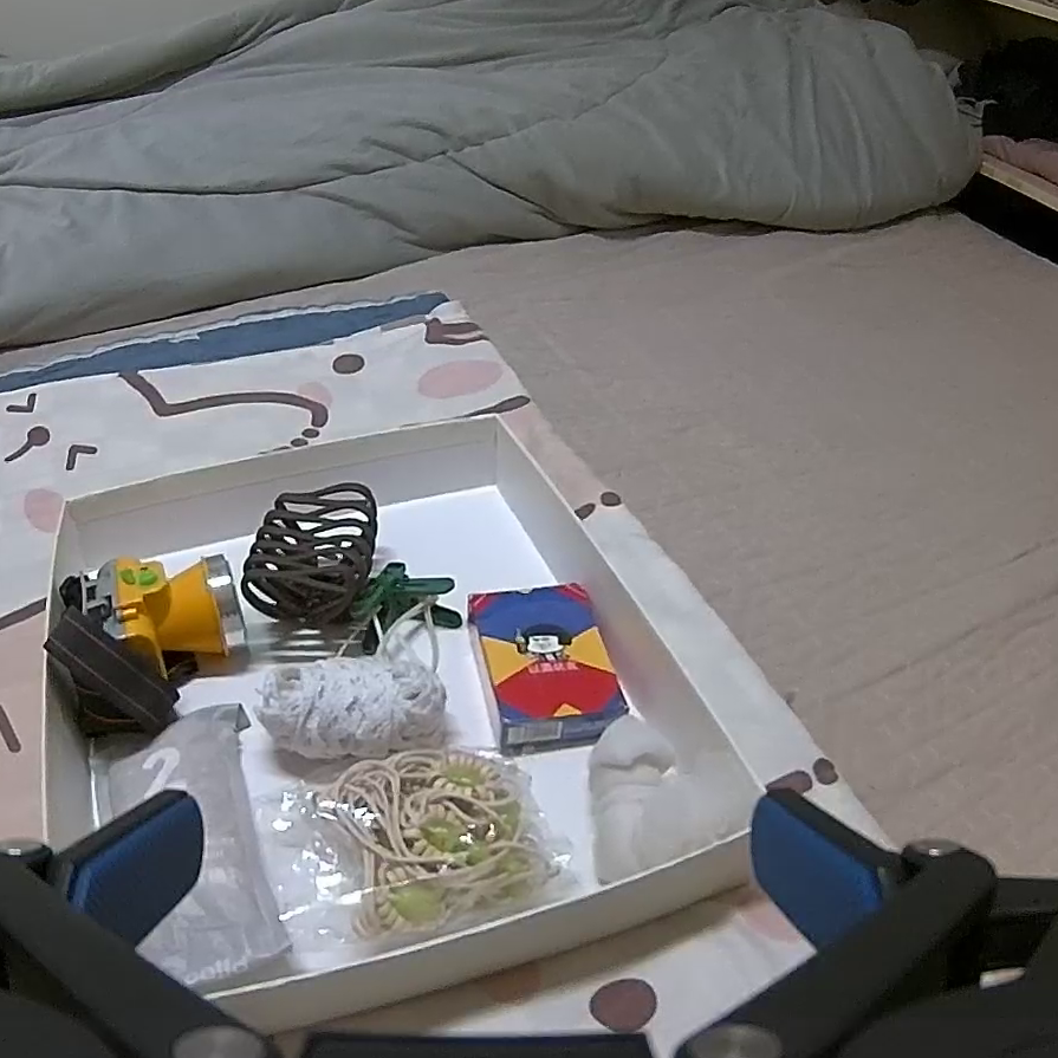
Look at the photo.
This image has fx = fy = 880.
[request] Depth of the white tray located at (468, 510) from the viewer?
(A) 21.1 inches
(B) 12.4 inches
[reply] A
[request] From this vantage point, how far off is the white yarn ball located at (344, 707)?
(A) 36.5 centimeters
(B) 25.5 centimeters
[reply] A
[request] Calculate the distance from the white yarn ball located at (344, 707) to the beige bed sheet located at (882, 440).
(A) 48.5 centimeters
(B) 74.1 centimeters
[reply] A
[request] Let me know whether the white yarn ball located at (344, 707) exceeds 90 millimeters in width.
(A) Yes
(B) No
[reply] B
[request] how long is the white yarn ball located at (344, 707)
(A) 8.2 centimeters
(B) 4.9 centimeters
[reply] A
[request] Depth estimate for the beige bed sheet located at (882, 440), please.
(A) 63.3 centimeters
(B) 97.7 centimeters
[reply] A
